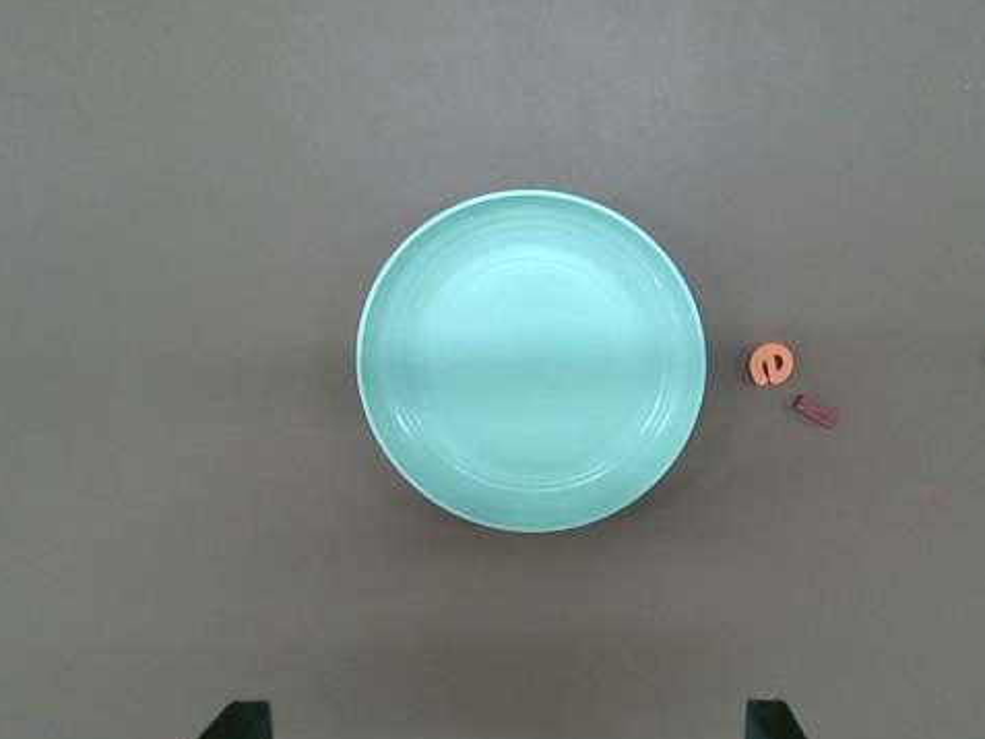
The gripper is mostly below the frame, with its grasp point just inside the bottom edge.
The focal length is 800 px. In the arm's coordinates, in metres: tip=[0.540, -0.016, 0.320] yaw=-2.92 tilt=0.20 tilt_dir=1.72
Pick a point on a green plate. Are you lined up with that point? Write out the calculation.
Green plate: at (535, 354)
Where the gripper would land: (550, 364)
Error right in the image ≈ -0.009 m
Error up in the image ≈ 0.006 m
Image right, in the arm's axes = (cos(yaw), sin(yaw)) = (cos(-2.92), sin(-2.92)) = (-0.976, -0.220)
Image up, in the arm's axes = (-sin(yaw), cos(yaw)) = (0.220, -0.976)
Move = error right · image right + error up · image up = -0.009 · (-0.976, -0.220) + 0.006 · (0.220, -0.976) = (0.010, -0.004) m
Goal = tip + move = (0.540, -0.016) + (0.010, -0.004) = (0.550, -0.020) m
Distance to move = √(0.010² + (-0.004)²) = 0.011 m
Lined up (within 0.02 m)? 0.011 < 0.02, so yes
